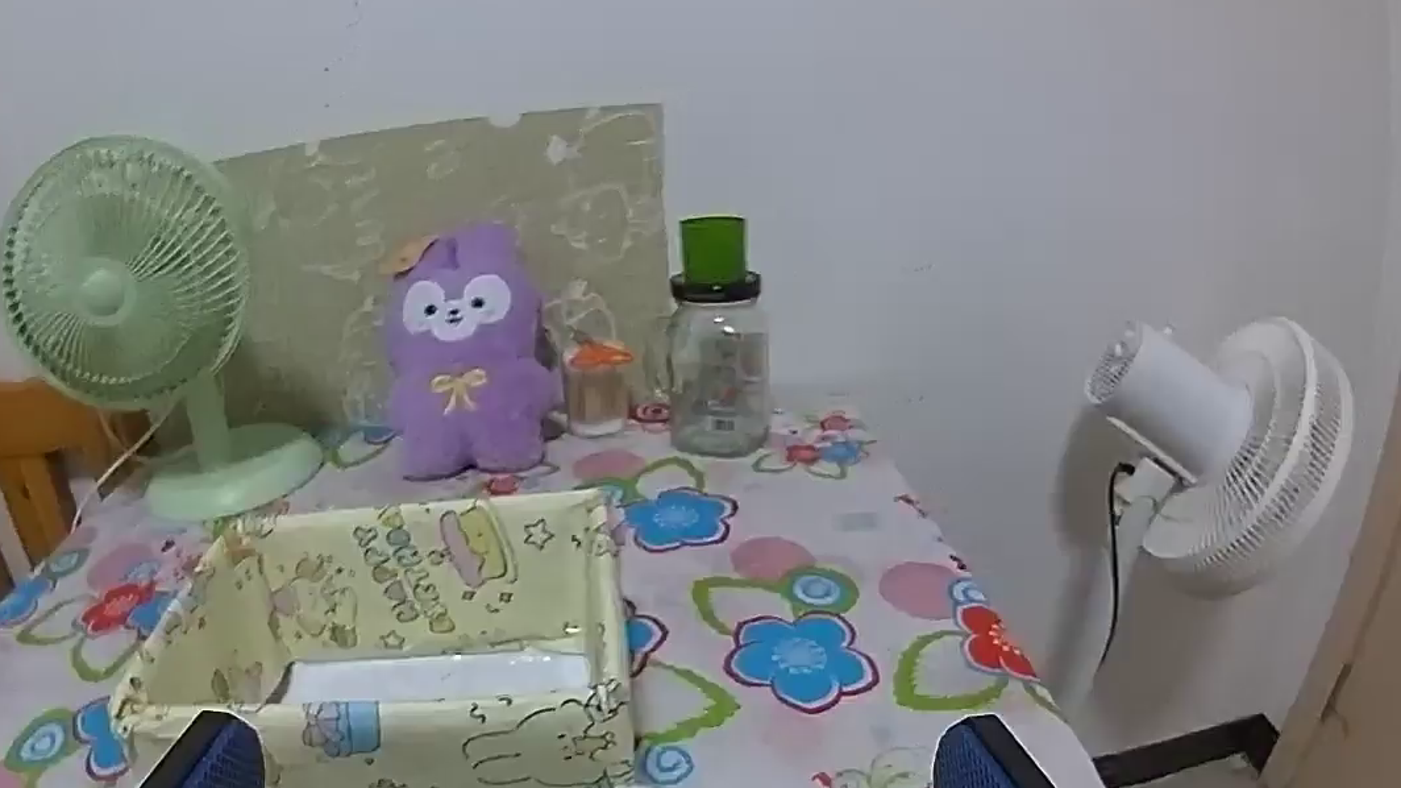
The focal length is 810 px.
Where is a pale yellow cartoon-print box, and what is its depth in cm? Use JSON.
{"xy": [519, 576], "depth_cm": 40.1}
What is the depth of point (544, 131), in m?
0.675
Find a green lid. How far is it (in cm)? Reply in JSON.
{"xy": [716, 243], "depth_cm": 58.7}
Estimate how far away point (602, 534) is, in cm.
35.6
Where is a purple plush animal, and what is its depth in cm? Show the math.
Pixel: (474, 392)
Edges: (390, 356), (537, 343)
Apparent span = √((537 - 390)² + (356 - 343)²) = 148 px
True span ≈ 12.4 cm
Depth = focal length × true span / apparent span = 810 × 12.4 / 148 = 67.9 cm
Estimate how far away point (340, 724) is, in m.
0.256
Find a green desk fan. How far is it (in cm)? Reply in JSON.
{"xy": [124, 266], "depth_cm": 49.3}
